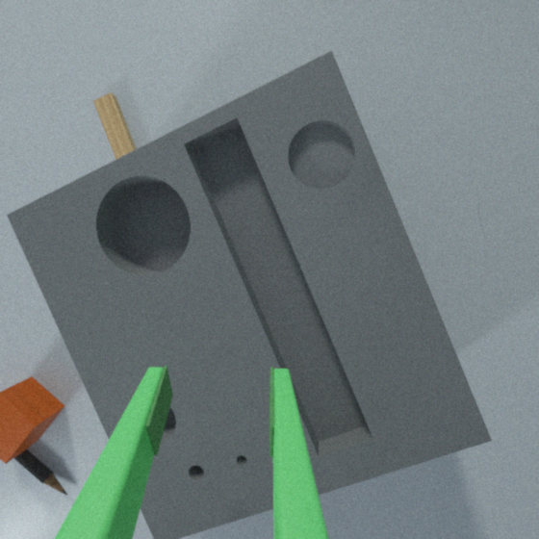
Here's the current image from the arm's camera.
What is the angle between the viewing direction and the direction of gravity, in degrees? 9
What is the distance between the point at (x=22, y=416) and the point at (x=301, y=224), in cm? 22.3
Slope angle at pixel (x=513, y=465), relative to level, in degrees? 0
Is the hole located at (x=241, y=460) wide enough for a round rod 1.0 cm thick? No.
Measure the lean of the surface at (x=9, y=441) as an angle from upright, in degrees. 90
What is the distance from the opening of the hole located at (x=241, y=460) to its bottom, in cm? 0.4
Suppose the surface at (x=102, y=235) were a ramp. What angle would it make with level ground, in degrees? 89
